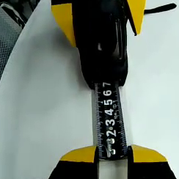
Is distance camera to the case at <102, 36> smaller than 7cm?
no
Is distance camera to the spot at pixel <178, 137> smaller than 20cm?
yes
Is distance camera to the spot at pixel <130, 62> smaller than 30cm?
yes
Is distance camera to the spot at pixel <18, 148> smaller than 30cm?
yes
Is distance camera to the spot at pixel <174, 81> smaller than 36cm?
yes
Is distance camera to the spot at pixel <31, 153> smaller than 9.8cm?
no
